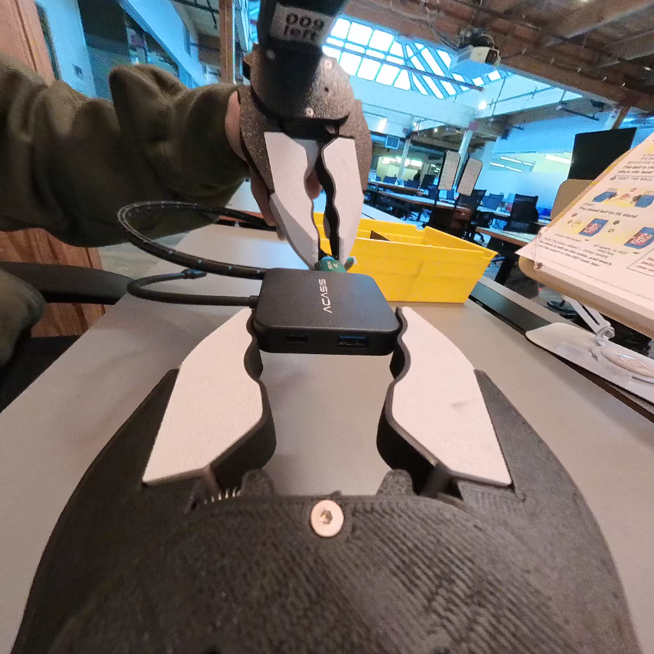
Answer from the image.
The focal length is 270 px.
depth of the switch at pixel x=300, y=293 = 127 mm.
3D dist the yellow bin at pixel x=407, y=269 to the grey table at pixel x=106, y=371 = 399 mm.
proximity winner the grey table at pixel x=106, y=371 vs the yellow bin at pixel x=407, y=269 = The grey table.
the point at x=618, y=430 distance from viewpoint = 274 mm.
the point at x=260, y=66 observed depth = 179 mm.
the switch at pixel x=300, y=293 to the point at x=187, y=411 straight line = 70 mm.
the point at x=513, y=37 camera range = 4170 mm.
